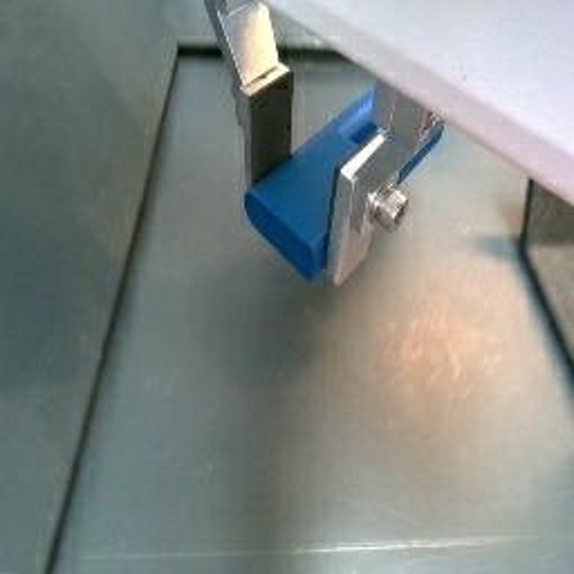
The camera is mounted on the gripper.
1. Looking at this photo, what's the depth of the spot at pixel (x=102, y=554)?
A: 4.7 inches B: 9.4 inches C: 2.4 inches D: 18.8 inches
A
2. Judging by depth only, is the spot at pixel (x=115, y=362) nearer to the viewer than the spot at pixel (x=261, y=554)?
A: No B: Yes
A
3. Depth to the spot at pixel (x=54, y=238), please.
A: 5.6 inches B: 2.7 inches
A
4. what depth is the spot at pixel (x=93, y=59) at
A: 21.5 inches B: 12.6 inches C: 7.4 inches
C
5. If I'm looking through this camera, how far away is the spot at pixel (x=326, y=167)?
A: 6.4 inches B: 12.4 inches
A
6. What's the depth of the spot at pixel (x=532, y=332) in this frame?
A: 6.6 inches B: 12.5 inches C: 23.6 inches D: 44.8 inches
A
